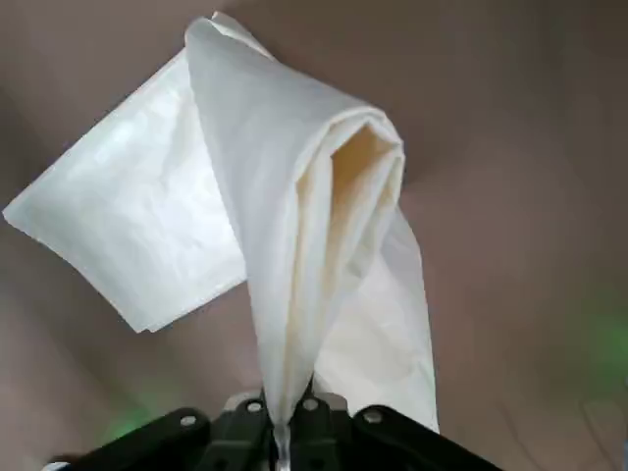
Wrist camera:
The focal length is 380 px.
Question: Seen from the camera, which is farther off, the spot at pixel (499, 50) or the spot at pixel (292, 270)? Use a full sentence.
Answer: Of the spot at pixel (499, 50) and the spot at pixel (292, 270), the more remote from the camera is the spot at pixel (499, 50).

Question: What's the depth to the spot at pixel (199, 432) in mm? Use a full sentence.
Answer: In this image, the depth of the spot at pixel (199, 432) is roughly 101 millimetres.

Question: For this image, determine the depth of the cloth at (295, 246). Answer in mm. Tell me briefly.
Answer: The cloth at (295, 246) sits 107 millimetres from the camera.

